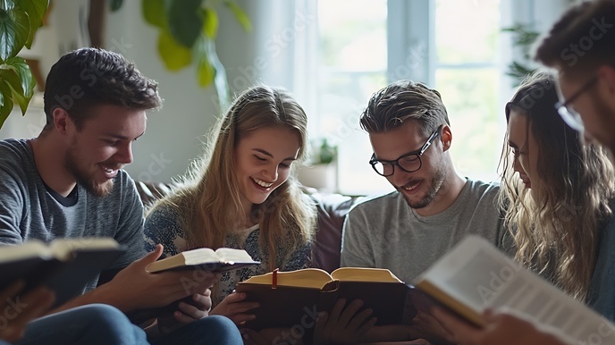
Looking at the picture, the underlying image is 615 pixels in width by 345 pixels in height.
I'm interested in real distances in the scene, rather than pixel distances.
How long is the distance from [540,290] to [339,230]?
1285 millimetres

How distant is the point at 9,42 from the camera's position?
2.51m

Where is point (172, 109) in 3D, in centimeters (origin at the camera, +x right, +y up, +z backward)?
(-66, 31, -395)

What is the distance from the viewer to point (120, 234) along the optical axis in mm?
2194

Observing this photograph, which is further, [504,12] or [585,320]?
[504,12]

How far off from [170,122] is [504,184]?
220 cm

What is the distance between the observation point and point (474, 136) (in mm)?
3799

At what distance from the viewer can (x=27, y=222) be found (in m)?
1.94

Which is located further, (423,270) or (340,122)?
(340,122)

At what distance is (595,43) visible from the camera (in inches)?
48.7

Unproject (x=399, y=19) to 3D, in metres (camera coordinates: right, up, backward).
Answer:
(0.43, 0.73, -3.83)

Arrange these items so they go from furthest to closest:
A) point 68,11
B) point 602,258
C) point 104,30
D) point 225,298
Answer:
point 68,11, point 104,30, point 225,298, point 602,258

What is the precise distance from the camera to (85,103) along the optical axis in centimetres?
204

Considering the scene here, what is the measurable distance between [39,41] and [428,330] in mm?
2467

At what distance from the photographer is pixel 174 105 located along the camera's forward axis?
3945 millimetres

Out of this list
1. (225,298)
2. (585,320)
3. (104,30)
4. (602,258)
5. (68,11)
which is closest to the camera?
(585,320)

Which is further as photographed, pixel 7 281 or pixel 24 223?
pixel 24 223

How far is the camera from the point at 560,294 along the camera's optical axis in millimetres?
1256

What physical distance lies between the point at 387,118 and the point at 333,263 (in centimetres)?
53

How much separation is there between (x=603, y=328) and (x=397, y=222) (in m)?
1.11

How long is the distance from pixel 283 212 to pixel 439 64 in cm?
179

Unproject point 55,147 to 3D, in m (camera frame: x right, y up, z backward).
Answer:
(-0.64, 0.06, -2.04)

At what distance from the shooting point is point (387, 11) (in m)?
3.83
